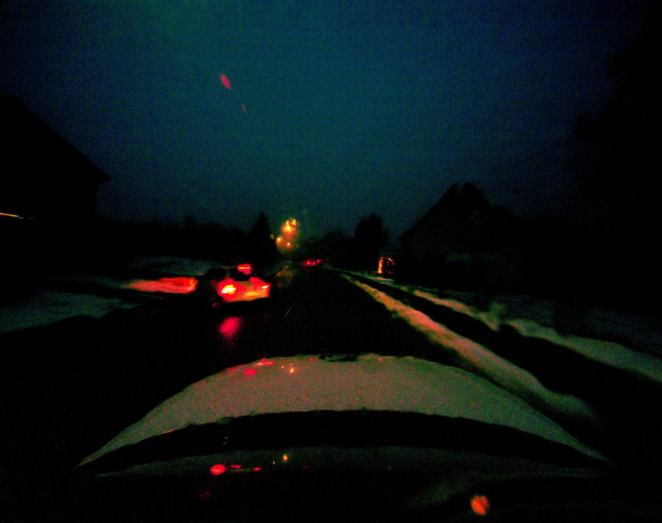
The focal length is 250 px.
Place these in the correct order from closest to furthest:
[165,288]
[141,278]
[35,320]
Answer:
[35,320] → [165,288] → [141,278]

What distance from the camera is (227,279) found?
7.90m

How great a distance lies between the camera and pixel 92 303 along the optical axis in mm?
7290

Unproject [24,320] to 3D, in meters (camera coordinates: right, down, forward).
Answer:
(-7.12, 1.36, 5.66)

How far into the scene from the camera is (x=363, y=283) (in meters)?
14.7

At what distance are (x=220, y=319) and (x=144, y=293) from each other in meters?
6.03

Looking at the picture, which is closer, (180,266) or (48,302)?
(48,302)

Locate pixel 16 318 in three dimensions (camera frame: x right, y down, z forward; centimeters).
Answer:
(-730, 132, 566)

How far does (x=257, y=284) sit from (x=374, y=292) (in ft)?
17.5

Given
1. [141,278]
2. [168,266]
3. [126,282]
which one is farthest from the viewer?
[168,266]

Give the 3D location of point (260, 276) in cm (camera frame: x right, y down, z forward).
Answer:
(-249, 53, 822)

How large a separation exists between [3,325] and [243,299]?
4.91 meters

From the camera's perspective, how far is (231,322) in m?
7.64

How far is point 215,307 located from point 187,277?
24.3 ft

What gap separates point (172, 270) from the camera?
15.8 metres

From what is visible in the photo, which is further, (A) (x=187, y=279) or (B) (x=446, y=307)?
(A) (x=187, y=279)

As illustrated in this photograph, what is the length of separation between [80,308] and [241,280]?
4.33 metres

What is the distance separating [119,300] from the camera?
8.06 m

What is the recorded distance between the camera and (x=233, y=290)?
25.4ft

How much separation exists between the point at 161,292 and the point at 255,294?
6175mm

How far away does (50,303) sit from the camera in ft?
22.4

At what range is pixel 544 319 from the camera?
5993 mm
